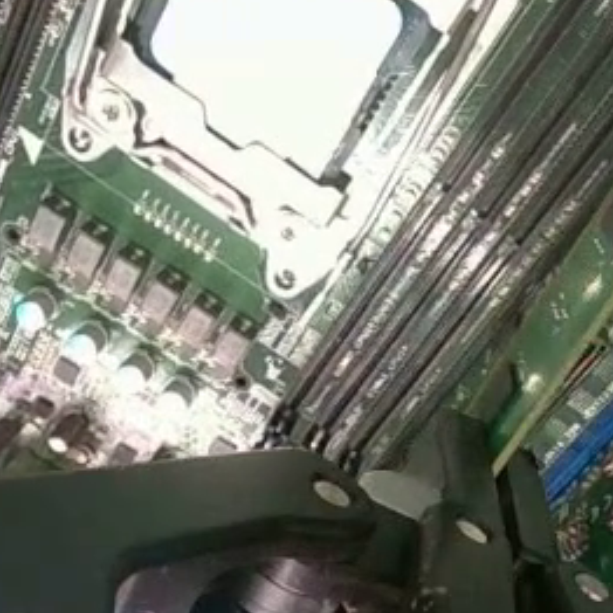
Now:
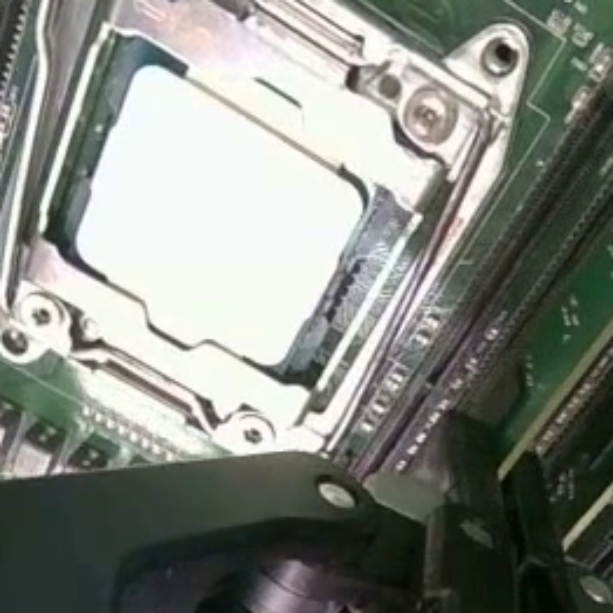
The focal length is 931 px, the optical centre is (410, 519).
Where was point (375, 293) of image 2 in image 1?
[403, 108]
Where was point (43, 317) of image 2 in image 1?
[112, 113]
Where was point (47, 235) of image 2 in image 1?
[125, 36]
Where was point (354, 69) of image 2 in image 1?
out of view
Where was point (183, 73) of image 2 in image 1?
out of view
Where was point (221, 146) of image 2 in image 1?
out of view
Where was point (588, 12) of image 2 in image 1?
out of view
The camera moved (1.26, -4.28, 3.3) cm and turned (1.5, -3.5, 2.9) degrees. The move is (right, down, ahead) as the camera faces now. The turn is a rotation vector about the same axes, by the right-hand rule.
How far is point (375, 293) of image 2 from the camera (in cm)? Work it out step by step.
Same point in image 1: (403, 108)
Lens distortion: small
Corrected for the turn = (403, 108) rotated by (-1.5, 3.5, -2.9) degrees = (440, 136)
Disparity in y = 136 - 293 = -157 px
Pixels from centre = 136 - 519 = -383 px
Depth = (focal length * move down - pixels from centre * move ahead) / disparity = (931 * (-4.28) - (-383) * 3.3) / (-157) = (-3984.68 - (-1263.9)) / (-157) = -2720.78 / (-157) = 17.3 cm
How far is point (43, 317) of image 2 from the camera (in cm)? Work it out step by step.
Same point in image 1: (112, 113)
Lens distortion: small
Corrected for the turn = (112, 113) rotated by (-1.5, 3.5, -2.9) degrees = (158, 162)
Disparity in y = 162 - 317 = -155 px
Pixels from centre = 162 - 519 = -357 px
Depth = (focal length * move down - pixels from centre * move ahead) / disparity = (931 * (-4.28) - (-357) * 3.3) / (-155) = (-3984.68 - (-1178.1)) / (-155) = -2806.58 / (-155) = 18.1 cm
